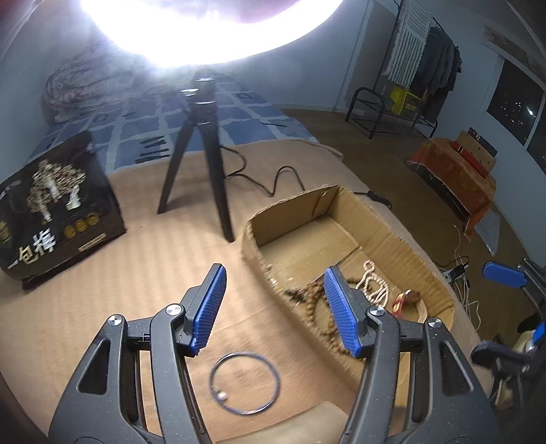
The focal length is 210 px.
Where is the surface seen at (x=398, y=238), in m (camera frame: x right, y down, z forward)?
(0.170, 0.032, 0.249)

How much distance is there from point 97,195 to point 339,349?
13.18 inches

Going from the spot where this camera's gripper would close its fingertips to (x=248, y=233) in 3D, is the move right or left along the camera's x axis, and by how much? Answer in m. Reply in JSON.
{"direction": "left", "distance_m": 0.024}

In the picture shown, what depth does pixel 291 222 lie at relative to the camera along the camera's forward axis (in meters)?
0.284

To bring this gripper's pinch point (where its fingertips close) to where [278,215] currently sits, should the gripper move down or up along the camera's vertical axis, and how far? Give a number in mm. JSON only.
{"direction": "up", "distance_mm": 35}

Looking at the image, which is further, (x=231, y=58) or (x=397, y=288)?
(x=397, y=288)

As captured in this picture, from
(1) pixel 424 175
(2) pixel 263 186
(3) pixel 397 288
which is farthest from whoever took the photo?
(1) pixel 424 175

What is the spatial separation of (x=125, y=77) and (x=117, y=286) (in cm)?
86.0

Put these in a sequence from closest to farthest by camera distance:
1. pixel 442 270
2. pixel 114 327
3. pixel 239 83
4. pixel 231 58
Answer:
pixel 114 327, pixel 231 58, pixel 442 270, pixel 239 83

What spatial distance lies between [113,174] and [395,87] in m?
2.214

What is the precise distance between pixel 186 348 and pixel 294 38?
0.822 feet

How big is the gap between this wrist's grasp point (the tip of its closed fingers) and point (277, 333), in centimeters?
11.8

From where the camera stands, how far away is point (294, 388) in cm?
16.1

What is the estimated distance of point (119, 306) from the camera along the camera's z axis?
180 mm

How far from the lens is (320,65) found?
144.1 centimetres

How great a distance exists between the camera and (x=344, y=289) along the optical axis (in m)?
0.094

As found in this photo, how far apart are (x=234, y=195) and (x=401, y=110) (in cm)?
202.6

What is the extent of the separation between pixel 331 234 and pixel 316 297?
0.354 ft

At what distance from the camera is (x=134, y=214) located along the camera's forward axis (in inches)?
10.72

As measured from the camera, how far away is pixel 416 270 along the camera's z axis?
0.232 m

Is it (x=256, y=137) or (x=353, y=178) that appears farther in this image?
(x=256, y=137)

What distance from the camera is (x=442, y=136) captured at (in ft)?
6.579

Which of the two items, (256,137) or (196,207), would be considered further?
(256,137)

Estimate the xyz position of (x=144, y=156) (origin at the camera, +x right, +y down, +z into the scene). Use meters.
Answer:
(-0.287, -0.132, 0.391)

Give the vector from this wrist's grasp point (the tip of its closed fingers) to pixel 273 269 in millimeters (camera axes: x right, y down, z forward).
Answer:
(1, 30, 119)

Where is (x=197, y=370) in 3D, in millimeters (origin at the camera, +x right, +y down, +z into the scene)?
(-76, 156, 159)

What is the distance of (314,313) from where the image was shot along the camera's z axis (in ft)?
0.723
